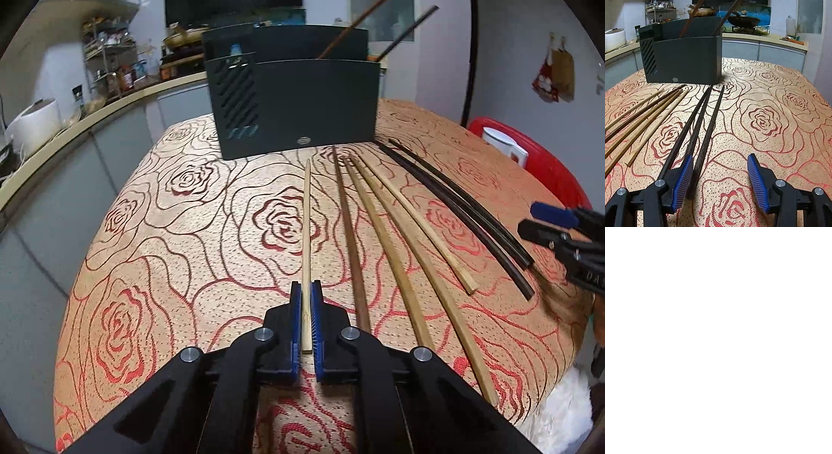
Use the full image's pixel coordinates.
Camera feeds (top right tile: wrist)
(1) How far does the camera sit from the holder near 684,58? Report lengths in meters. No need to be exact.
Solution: That's 0.29 m.
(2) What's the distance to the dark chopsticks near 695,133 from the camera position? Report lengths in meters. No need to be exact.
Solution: Roughly 0.18 m from the viewpoint.
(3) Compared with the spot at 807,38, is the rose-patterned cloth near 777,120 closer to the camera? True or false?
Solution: true
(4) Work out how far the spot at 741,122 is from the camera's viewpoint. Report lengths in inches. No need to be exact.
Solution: Close to 8 in.
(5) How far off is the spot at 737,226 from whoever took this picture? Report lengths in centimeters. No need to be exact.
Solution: The depth is 9 cm.
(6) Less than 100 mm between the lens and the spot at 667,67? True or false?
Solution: false
